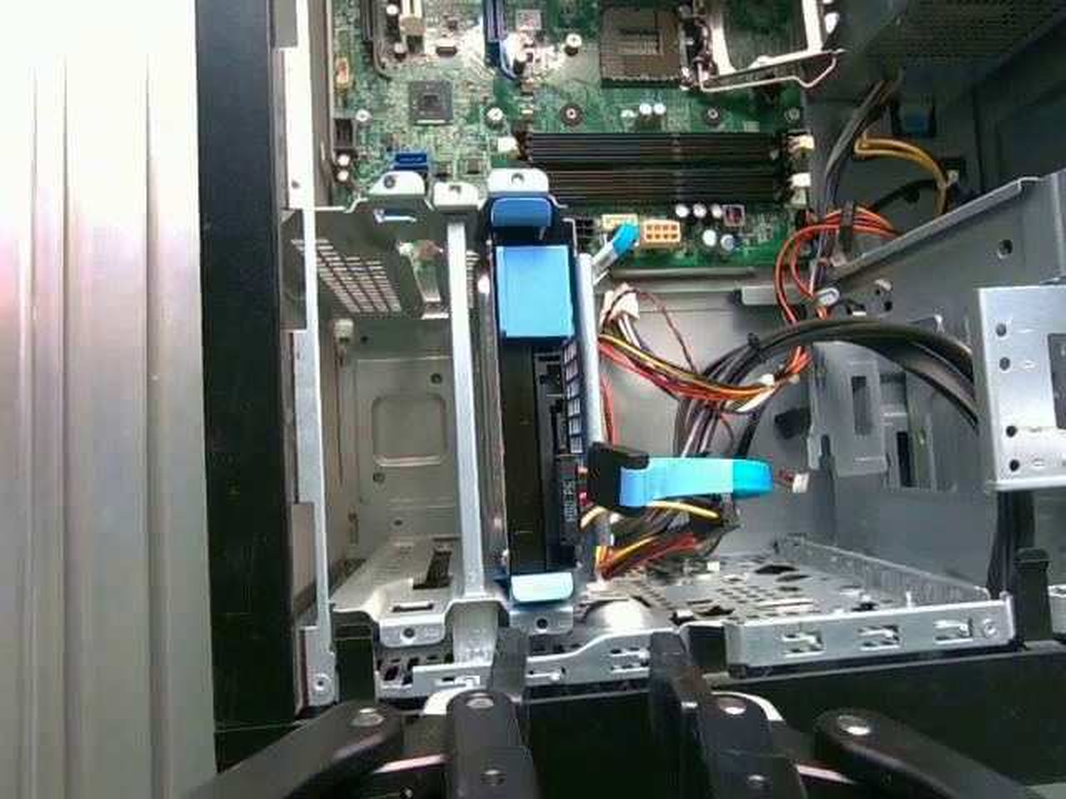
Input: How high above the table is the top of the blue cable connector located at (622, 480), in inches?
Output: 8.0 inches.
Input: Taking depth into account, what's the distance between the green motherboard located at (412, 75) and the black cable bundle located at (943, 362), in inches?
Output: 11.0 inches.
